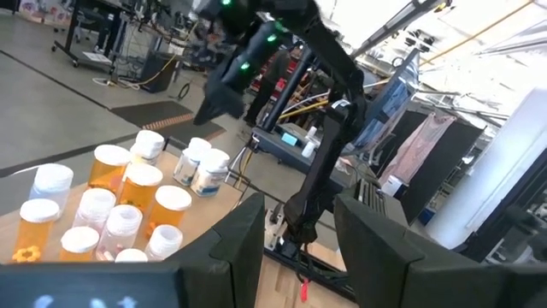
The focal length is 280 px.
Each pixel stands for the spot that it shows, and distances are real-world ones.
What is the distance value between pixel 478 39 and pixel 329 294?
16.601 feet

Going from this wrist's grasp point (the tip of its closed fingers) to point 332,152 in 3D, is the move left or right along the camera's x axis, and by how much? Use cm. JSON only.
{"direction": "right", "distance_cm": 10.9}

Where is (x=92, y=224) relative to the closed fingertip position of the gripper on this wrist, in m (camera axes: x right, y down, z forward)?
(-0.212, 0.056, 0.194)

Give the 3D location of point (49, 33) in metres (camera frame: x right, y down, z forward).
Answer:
(-3.436, -1.859, 4.154)

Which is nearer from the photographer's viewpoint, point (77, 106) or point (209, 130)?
point (77, 106)

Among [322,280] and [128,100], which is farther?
[128,100]

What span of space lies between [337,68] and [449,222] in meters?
3.85

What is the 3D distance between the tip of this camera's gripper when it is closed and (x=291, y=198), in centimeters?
57.7

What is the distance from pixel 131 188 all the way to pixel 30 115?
2.63m

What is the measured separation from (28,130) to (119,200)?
7.679ft

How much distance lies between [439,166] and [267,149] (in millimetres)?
3180

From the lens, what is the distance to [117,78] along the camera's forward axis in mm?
3789

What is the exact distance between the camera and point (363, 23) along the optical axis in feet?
14.43

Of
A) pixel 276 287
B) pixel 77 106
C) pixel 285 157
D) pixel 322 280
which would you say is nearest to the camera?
pixel 276 287

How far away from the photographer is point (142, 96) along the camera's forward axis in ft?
12.18

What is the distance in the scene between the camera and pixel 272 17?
0.42 m

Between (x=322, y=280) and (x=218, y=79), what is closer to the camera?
(x=218, y=79)

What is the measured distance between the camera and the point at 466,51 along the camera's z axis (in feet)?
14.28

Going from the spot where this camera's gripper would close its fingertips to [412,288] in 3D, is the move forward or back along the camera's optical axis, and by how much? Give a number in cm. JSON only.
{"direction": "back", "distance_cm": 5.3}

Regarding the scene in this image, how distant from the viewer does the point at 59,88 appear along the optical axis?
286.5 cm

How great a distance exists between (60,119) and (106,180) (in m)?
2.60

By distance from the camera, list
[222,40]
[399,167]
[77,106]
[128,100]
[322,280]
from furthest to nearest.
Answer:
[399,167], [128,100], [77,106], [322,280], [222,40]

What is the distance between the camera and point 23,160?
1778 mm

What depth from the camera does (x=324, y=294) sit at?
64.8cm

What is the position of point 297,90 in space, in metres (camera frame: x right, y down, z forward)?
(0.087, -0.274, 1.146)

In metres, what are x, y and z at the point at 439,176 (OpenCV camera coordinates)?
(2.057, 0.252, 3.455)

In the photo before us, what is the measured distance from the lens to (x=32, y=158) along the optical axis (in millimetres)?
1823
